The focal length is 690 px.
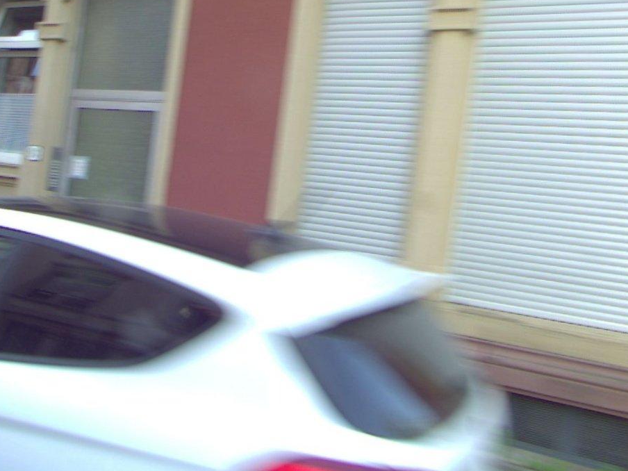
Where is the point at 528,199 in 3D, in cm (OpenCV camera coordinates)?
(152, -26, 532)

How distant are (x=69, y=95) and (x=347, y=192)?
3.20m

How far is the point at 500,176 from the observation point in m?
5.34

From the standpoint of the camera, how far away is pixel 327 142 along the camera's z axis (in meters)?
5.83

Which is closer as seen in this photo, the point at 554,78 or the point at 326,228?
the point at 554,78

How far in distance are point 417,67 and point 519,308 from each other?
1.93m

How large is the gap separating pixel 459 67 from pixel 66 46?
155 inches

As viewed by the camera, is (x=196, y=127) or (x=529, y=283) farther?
(x=196, y=127)

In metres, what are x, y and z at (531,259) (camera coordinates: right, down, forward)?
(1.52, 0.16, 5.28)

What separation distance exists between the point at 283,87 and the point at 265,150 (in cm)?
53

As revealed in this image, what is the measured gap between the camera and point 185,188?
6.06 m

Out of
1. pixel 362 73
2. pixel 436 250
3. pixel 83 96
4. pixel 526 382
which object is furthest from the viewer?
pixel 83 96

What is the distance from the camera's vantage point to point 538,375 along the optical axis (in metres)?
4.96

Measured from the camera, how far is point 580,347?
4930mm

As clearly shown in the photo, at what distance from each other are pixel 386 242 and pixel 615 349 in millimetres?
1684

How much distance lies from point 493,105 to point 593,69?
2.20ft

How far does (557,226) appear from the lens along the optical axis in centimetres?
522

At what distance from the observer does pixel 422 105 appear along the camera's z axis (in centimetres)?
546

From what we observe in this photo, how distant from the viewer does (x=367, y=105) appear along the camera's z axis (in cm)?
571

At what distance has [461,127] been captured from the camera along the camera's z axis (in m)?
5.33

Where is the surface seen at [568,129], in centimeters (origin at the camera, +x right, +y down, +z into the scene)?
(176, -73, 521)

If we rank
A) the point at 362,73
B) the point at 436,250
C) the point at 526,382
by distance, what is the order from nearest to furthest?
the point at 526,382 → the point at 436,250 → the point at 362,73
